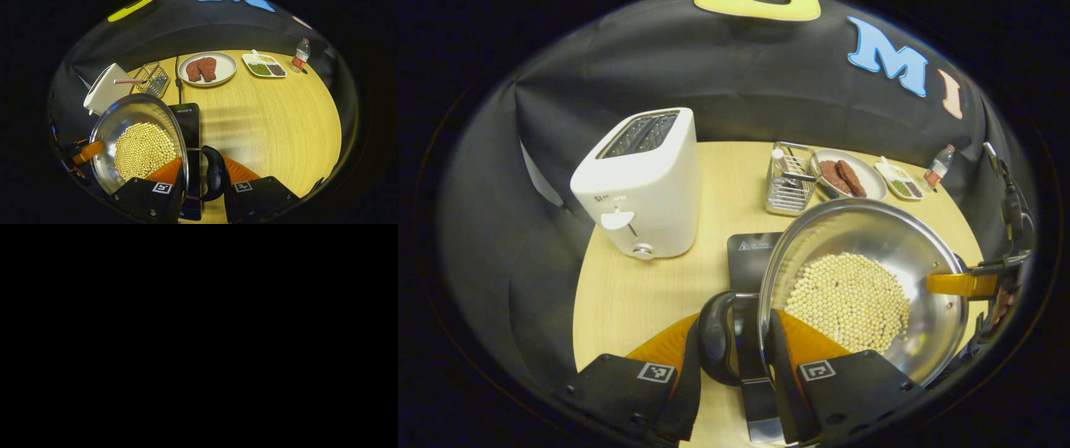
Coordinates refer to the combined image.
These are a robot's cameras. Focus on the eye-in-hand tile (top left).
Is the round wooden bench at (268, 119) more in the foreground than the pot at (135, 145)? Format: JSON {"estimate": false}
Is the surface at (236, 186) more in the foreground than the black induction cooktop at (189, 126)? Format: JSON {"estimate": true}
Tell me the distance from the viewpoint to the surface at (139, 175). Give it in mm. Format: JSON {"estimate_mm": 146}
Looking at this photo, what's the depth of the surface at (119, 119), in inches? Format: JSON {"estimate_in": 7.6}
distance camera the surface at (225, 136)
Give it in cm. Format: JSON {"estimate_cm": 23.3}
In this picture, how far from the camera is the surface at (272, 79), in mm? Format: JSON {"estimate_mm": 279}
